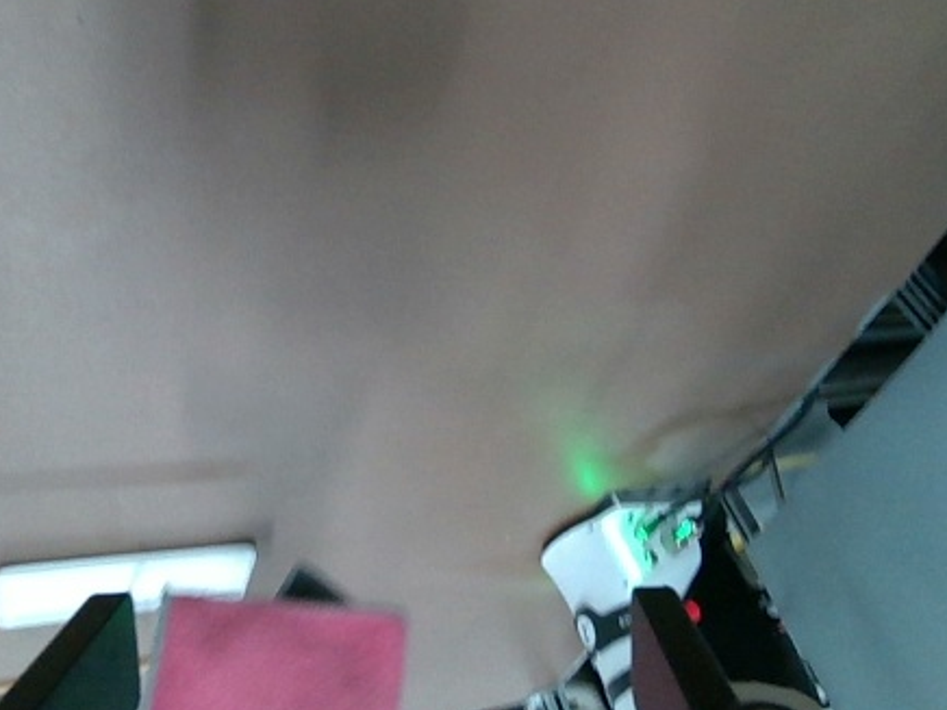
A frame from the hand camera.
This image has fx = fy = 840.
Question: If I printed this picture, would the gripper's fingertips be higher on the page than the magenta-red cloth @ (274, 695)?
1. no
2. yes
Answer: 2

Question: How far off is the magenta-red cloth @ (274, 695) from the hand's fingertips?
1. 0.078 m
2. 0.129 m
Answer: 2

